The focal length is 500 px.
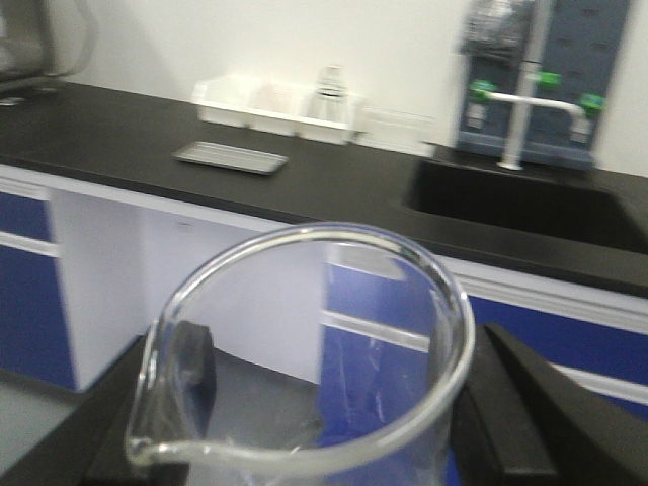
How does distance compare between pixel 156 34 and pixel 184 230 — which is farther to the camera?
pixel 156 34

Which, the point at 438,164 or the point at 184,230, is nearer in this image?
the point at 438,164

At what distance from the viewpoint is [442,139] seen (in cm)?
152.6

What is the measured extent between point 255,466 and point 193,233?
1438mm

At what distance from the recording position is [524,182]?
1.307 metres

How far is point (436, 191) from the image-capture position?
53.80 inches

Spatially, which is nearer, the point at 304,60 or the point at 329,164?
the point at 329,164

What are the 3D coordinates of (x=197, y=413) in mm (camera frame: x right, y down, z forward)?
(-26, 39, 104)

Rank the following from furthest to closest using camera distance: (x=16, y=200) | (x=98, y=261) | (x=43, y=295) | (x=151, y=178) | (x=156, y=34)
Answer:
(x=156, y=34)
(x=98, y=261)
(x=43, y=295)
(x=16, y=200)
(x=151, y=178)

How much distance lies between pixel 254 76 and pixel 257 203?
773 millimetres

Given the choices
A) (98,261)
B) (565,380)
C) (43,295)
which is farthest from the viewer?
(98,261)

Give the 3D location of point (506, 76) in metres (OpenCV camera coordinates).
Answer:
(0.506, -0.418, 1.398)

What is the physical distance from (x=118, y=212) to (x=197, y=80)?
55.7 centimetres

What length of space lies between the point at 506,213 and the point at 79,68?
150.7cm

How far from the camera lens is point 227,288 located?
0.407ft

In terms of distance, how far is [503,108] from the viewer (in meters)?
1.421

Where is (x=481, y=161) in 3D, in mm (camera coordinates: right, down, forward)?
(436, -182, 1394)

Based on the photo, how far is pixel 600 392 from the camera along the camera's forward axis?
950 mm

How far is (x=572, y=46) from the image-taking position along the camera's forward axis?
1.345 meters

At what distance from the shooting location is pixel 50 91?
5.409 ft

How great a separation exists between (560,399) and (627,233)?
3.880 ft

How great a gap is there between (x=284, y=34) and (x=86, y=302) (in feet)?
3.169

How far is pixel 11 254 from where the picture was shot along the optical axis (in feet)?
4.007
